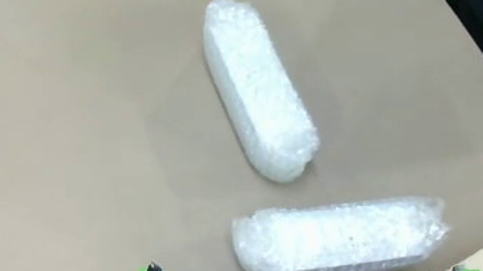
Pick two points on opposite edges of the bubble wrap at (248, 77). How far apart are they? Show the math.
True span ~ 18.0 cm
Edge pixels: (212, 2), (297, 175)
Span in the image = sqrt((297 - 212)**2 + (175 - 2)**2) = 193 px
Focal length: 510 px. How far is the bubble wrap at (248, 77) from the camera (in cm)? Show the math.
Depth = focal length * true span / span in the image = 510 * 18.0 / 193 = 47.6 cm
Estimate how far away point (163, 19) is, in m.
0.548
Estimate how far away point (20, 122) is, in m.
0.482
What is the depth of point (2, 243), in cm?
43.3
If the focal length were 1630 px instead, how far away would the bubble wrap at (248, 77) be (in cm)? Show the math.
Depth = focal length * true span / span in the image = 1630 * 18.0 / 193 = 152.0 cm
